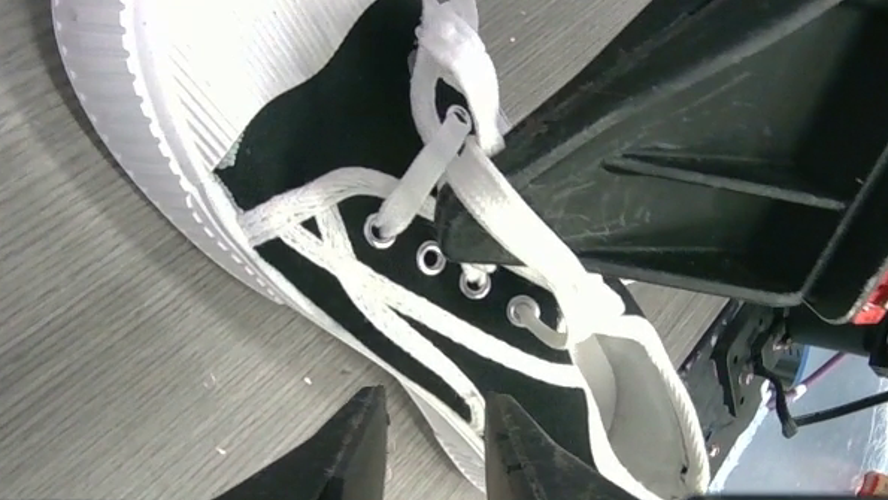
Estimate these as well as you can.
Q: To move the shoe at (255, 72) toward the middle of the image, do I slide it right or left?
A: right
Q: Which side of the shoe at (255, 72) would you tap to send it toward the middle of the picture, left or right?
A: left
